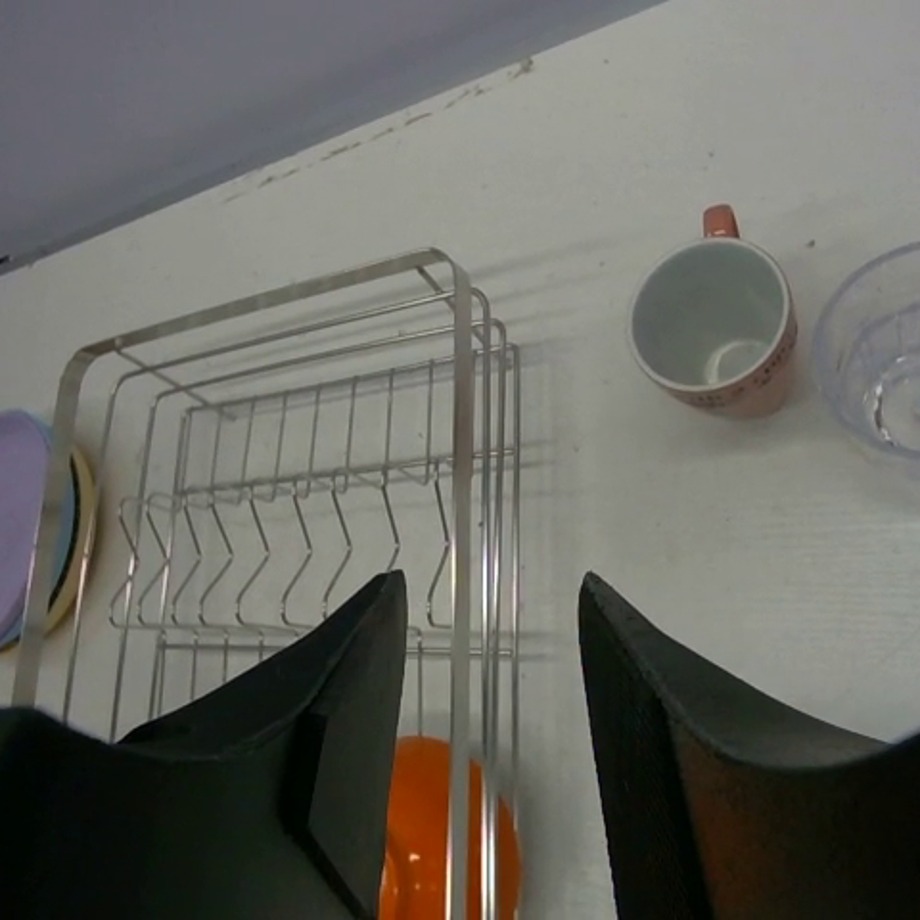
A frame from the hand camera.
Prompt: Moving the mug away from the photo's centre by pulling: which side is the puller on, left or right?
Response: right

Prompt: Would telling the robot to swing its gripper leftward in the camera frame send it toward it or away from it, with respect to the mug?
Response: away from it

